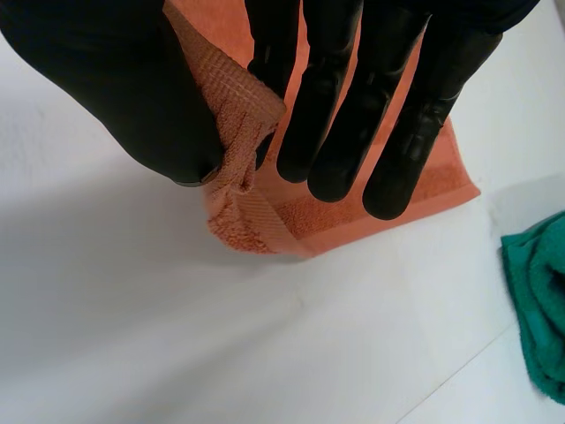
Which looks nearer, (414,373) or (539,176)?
(414,373)

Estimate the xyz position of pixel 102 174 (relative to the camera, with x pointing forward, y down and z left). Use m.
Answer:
(0.208, -0.021, 0.106)

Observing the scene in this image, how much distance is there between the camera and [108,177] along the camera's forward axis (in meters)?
0.209

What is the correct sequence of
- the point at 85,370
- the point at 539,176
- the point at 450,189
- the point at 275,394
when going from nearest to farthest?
the point at 85,370 < the point at 275,394 < the point at 450,189 < the point at 539,176

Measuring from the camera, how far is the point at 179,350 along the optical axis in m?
0.212

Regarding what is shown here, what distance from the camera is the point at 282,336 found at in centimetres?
24.2

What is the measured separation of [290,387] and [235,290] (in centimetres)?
7.9

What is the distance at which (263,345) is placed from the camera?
235mm

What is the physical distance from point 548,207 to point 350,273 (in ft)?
1.114

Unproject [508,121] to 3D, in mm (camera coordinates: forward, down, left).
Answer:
(437, -111, -290)

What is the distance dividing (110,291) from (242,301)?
0.267 ft

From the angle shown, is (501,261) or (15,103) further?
(501,261)

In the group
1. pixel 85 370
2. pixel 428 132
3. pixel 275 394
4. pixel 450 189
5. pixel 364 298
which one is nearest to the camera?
pixel 428 132

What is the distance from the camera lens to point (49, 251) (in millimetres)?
190

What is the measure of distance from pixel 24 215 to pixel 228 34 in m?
0.180

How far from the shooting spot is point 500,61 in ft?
1.497

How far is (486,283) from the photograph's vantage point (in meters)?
0.357

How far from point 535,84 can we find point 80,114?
0.579m

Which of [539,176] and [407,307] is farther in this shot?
[539,176]

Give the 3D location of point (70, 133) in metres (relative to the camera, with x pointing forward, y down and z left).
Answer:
(0.203, -0.044, 0.123)

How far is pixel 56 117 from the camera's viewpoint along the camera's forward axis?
20.2 centimetres

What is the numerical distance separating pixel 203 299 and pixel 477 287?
11.01 inches

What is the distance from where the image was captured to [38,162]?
7.65 inches
